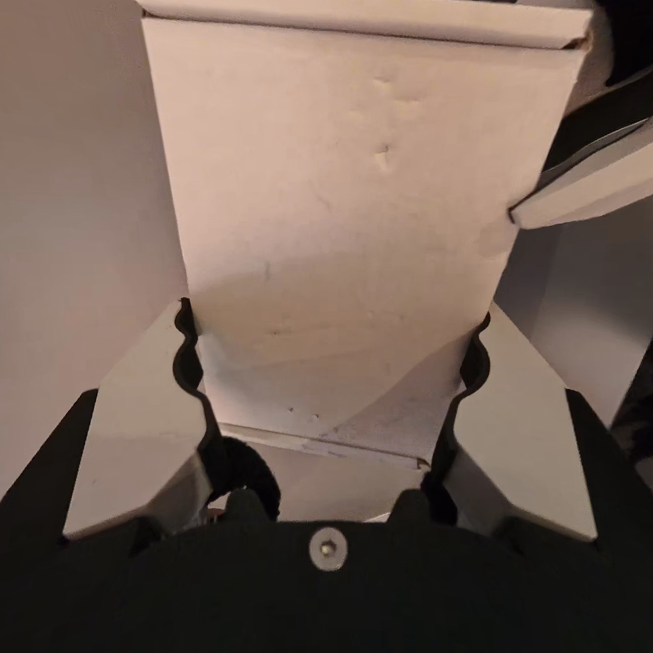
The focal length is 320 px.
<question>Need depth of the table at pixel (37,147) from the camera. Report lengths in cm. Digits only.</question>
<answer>13.1</answer>
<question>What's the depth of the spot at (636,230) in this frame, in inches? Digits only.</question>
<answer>9.2</answer>
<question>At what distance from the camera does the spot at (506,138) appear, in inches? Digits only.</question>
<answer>3.1</answer>
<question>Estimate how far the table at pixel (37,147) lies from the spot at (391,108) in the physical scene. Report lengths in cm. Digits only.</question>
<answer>14.2</answer>
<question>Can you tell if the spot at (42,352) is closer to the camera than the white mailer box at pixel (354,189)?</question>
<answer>no</answer>
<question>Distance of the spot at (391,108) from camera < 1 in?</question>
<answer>no</answer>
